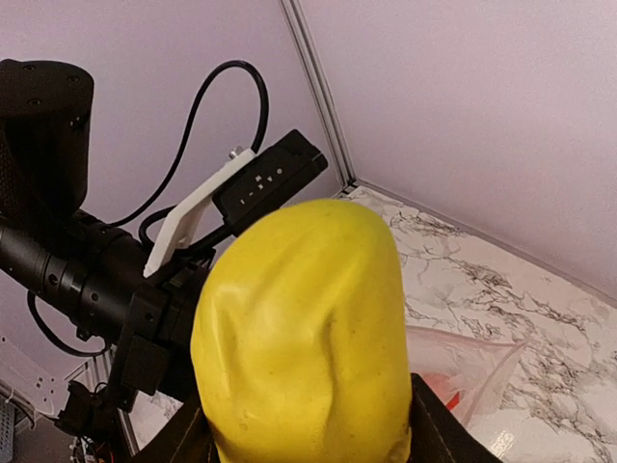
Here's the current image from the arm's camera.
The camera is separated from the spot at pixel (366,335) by 68 millimetres.
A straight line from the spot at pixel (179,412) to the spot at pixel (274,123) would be 684 millimetres long.
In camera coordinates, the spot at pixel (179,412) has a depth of 69 millimetres.
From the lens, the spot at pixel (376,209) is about 706 millimetres away.
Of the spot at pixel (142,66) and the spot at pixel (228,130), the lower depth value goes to the spot at pixel (142,66).
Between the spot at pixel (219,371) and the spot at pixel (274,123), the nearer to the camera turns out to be the spot at pixel (219,371).
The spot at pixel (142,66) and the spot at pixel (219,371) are 605 millimetres apart.
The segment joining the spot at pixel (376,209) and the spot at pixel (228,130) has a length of 354 millimetres.
